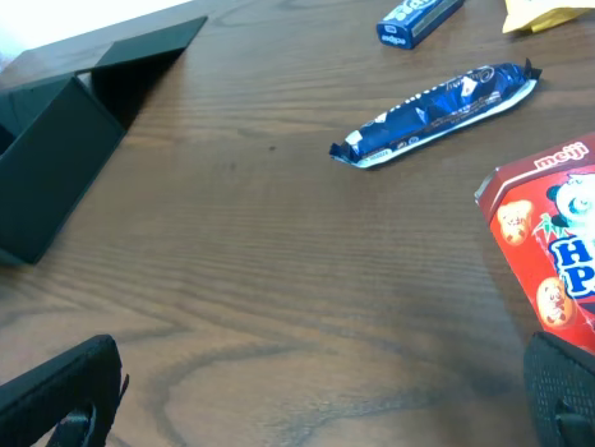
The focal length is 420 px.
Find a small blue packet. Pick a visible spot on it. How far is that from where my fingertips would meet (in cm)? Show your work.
Where the fingertips would meet: pixel (314, 367), depth ≈ 9.5 cm
Small blue packet: pixel (485, 91), depth ≈ 27.3 cm
Forward = object depth - fingertip depth = 27.3 - 9.5 = 17.8 cm
Right of the fingertips ≈ 11.3 cm
Down from the fingertips ≈ -11.7 cm
Straight-line distance = sqrt(forward^2 + right^2 + down^2) = sqrt(17.8^2 + 11.3^2 + (-11.7)^2) = 24.1 cm
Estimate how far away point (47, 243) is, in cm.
40.2
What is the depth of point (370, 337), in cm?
22.5
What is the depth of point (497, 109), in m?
0.277
